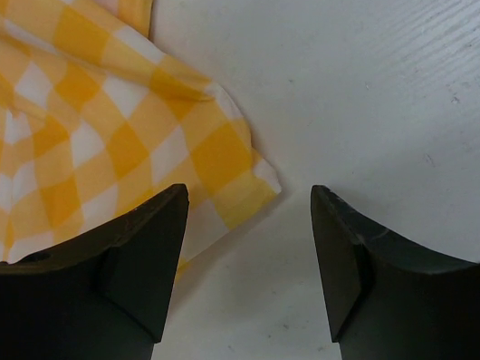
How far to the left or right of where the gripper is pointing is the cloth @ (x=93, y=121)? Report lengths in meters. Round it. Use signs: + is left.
+0.10
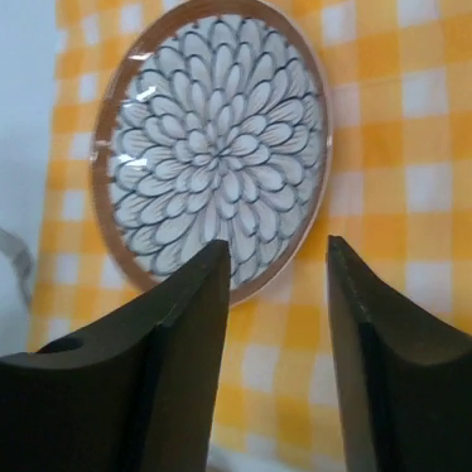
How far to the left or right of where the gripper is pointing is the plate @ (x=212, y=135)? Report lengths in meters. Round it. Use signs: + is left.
+0.05
